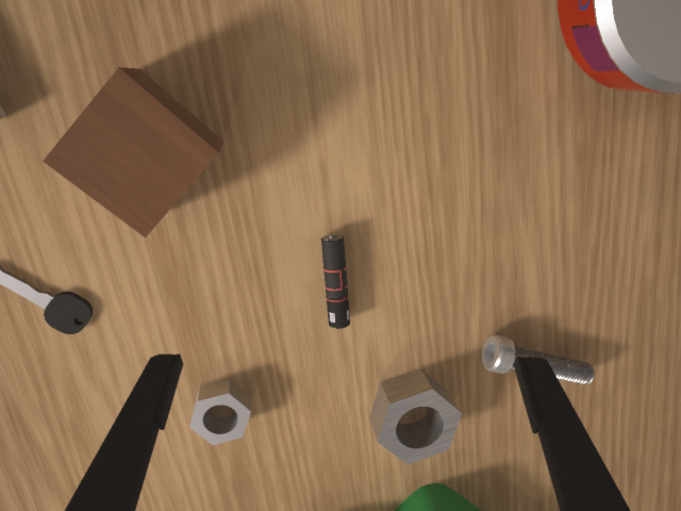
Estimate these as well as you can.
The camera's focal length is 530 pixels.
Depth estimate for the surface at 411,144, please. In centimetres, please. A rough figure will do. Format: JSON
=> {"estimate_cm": 24}
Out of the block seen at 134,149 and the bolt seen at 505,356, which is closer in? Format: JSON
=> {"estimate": "block"}
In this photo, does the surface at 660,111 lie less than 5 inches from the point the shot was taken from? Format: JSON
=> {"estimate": false}
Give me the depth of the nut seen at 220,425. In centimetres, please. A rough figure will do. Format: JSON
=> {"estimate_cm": 26}
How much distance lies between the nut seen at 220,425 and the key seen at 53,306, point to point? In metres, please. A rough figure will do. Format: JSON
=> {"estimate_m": 0.10}
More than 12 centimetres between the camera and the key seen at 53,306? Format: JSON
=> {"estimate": true}
